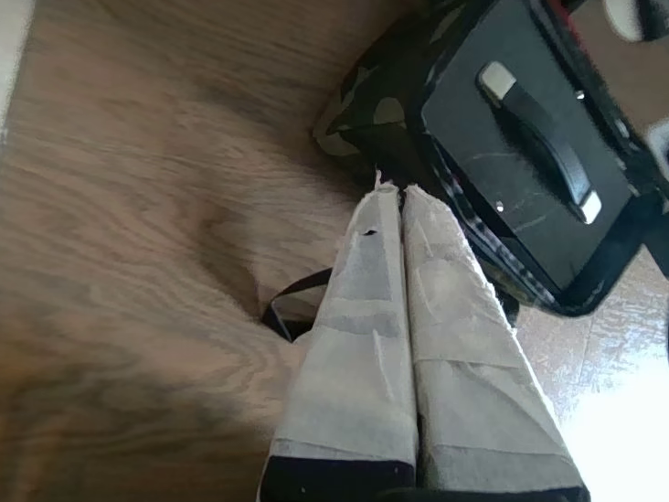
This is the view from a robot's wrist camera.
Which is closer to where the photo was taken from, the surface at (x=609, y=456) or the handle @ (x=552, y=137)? the handle @ (x=552, y=137)
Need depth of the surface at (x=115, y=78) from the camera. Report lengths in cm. ~53.1 centimetres
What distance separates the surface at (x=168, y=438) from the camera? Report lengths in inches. ~22.8 inches
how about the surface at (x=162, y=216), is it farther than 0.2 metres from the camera yes
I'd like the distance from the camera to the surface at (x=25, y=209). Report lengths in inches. ~20.0 inches
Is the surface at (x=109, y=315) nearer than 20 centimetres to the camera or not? no
